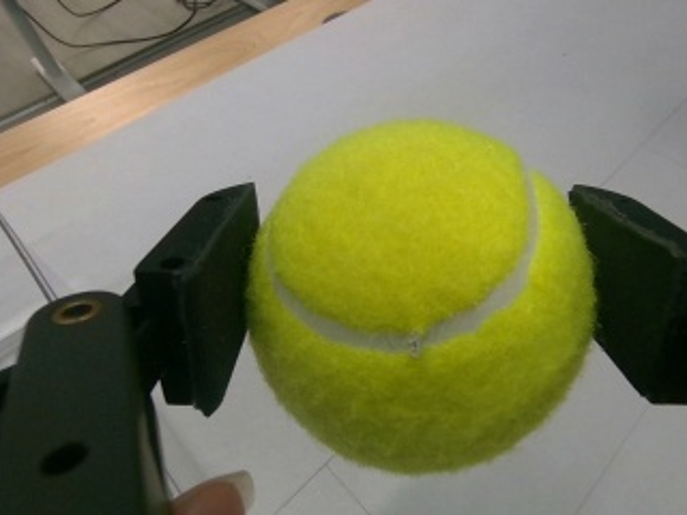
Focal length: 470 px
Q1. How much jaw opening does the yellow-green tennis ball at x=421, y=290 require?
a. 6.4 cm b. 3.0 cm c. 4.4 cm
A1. a. 6.4 cm

